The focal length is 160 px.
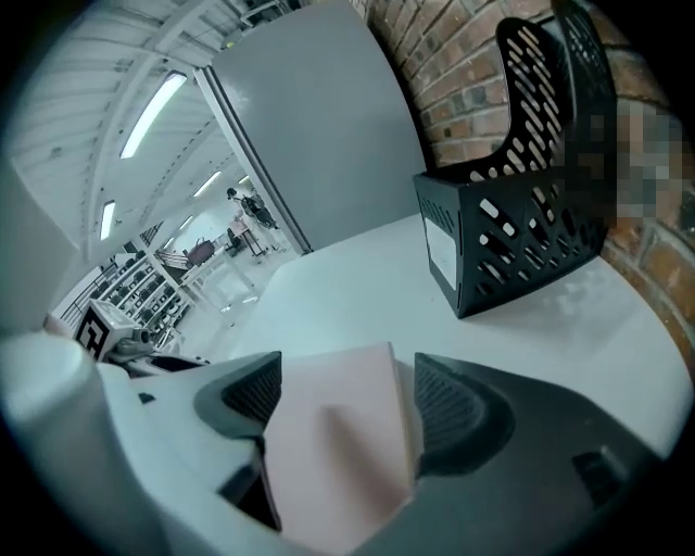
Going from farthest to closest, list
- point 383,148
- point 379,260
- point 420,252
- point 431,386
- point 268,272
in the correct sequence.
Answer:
point 268,272 > point 383,148 > point 379,260 > point 420,252 > point 431,386

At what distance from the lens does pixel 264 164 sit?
435 mm

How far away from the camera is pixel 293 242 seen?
0.595 meters

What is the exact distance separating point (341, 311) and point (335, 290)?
2.00 inches

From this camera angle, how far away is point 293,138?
39.6 centimetres

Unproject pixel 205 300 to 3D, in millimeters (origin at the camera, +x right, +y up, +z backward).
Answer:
(-1990, -347, -1896)

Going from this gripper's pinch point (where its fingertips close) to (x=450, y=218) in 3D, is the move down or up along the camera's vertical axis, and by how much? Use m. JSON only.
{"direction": "up", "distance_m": 0.094}

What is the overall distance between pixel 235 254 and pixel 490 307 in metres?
5.401

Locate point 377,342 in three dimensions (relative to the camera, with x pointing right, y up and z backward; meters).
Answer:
(0.034, -0.073, -0.170)

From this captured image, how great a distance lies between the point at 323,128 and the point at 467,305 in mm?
556

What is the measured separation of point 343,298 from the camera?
0.811 ft

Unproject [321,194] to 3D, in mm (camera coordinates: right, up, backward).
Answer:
(-80, 268, -507)

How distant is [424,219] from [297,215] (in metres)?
0.487

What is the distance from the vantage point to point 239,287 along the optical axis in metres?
2.843

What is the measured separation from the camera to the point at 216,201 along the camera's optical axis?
137.47 inches

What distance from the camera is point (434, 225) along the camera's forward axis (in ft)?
0.449

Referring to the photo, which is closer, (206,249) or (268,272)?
(206,249)

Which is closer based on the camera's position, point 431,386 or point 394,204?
point 431,386

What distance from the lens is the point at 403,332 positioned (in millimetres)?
165

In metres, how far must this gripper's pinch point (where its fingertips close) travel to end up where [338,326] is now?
0.104

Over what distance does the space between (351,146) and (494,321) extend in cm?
54.1

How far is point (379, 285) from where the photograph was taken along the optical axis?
23.7 cm

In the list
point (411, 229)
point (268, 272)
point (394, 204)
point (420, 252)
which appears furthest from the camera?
point (268, 272)

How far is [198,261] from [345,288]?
2.206 metres

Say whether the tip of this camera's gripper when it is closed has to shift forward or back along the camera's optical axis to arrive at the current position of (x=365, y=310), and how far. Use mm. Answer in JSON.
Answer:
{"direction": "forward", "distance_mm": 106}

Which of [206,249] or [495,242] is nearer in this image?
[495,242]

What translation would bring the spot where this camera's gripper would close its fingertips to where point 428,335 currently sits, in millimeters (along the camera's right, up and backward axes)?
(90, -7, -44)
